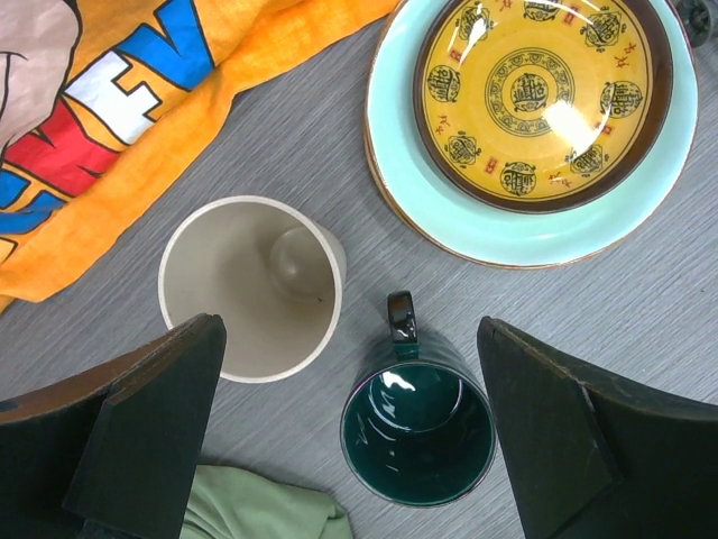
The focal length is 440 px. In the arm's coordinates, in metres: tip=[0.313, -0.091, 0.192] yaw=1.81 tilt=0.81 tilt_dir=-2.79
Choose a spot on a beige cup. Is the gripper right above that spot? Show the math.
Beige cup: pixel (248, 261)
Where the gripper would land: (382, 279)
Gap right in the picture ≈ -0.087 m
Gap up in the picture ≈ 0.016 m
Picture right, in the arm's axes = (cos(yaw), sin(yaw)) = (cos(1.81), sin(1.81)) = (-0.237, 0.972)
Picture up, in the arm's axes = (-sin(yaw), cos(yaw)) = (-0.972, -0.237)
Move = gap right × picture right + gap up × picture up = -0.087 × (-0.237, 0.972) + 0.016 × (-0.972, -0.237) = (0.005, -0.088) m
New position = tip + move = (0.313, -0.091) + (0.005, -0.088) = (0.318, -0.179) m
Distance to move = √(0.005² + (-0.088)²) = 0.088 m
Lined up (within 0.02 m)? 0.088 ≥ 0.02, so no
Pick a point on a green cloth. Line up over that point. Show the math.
Green cloth: pixel (236, 504)
Where the gripper would land: (382, 279)
Gap right in the picture ≈ -0.108 m
Gap up in the picture ≈ -0.167 m
Picture right, in the arm's axes = (cos(yaw), sin(yaw)) = (cos(1.81), sin(1.81)) = (-0.237, 0.972)
Picture up, in the arm's axes = (-sin(yaw), cos(yaw)) = (-0.972, -0.237)
Move = gap right × picture right + gap up × picture up = -0.108 × (-0.237, 0.972) + (-0.167) × (-0.972, -0.237) = (0.188, -0.065) m
New position = tip + move = (0.313, -0.091) + (0.188, -0.065) = (0.501, -0.156) m
Distance to move = √(0.188² + (-0.065)²) = 0.199 m
Lined up already (within 0.02 m)? 0.199 ≥ 0.02, so no
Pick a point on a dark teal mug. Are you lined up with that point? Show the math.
Dark teal mug: pixel (417, 421)
Where the gripper would land: (382, 279)
Gap right in the picture ≈ 0.027 m
Gap up in the picture ≈ -0.104 m
Picture right, in the arm's axes = (cos(yaw), sin(yaw)) = (cos(1.81), sin(1.81)) = (-0.237, 0.972)
Picture up, in the arm's axes = (-sin(yaw), cos(yaw)) = (-0.972, -0.237)
Move = gap right × picture right + gap up × picture up = 0.027 × (-0.237, 0.972) + (-0.104) × (-0.972, -0.237) = (0.095, 0.051) m
New position = tip + move = (0.313, -0.091) + (0.095, 0.051) = (0.408, -0.040) m
Distance to move = √(0.095² + 0.051²) = 0.108 m
Lined up (within 0.02 m)? 0.108 ≥ 0.02, so no
